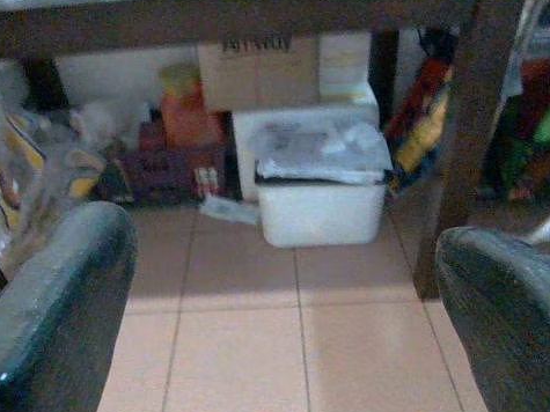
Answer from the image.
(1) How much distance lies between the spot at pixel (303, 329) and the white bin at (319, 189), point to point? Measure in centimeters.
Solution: 31.7 centimeters.
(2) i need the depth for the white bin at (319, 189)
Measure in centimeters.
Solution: 109.3 centimeters.
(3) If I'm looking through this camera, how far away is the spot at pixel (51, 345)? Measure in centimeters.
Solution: 6.1 centimeters.
